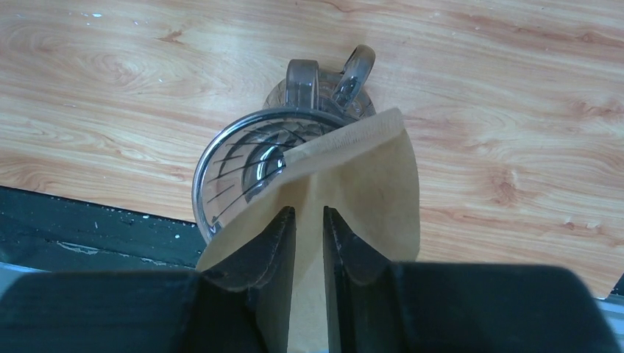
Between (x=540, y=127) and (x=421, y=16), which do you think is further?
(x=540, y=127)

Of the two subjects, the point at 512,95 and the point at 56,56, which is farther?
the point at 56,56

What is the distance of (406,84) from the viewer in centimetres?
29.1

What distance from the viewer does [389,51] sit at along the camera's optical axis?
0.28m

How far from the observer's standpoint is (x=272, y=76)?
301mm

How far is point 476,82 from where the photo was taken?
0.28 meters

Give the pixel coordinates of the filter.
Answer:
[368, 184]

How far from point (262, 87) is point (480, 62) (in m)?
0.20

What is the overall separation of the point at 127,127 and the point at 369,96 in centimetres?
25.6

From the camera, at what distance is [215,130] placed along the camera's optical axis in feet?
1.08

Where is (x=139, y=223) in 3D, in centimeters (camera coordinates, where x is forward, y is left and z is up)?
(38.5, 20.8, -6.1)

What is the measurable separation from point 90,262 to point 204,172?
36.6 cm

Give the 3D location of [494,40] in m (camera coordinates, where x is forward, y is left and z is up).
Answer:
(0.270, -0.160, 0.116)

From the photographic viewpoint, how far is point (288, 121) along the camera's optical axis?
14.8 cm

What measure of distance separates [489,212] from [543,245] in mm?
74

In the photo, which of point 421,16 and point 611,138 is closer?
point 421,16

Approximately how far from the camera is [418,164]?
0.32 m

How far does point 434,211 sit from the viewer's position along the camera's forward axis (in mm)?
339
